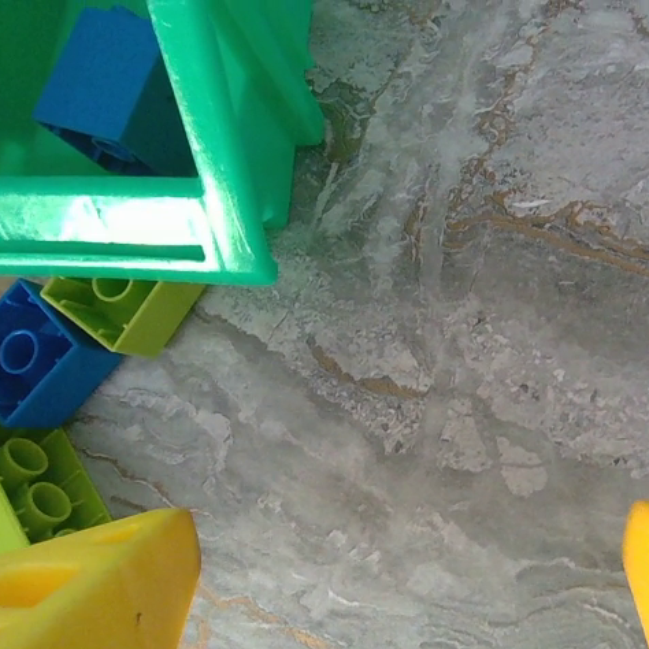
1. To push the green container at <49, 215> off the farther of the photo's left and right edges, which side of it do I poke, right or left?
left
2. If the arm jogs its gripper a bit to the right in the camera image, does that move it away from or toward the blue lego at <34, 366>?
away from
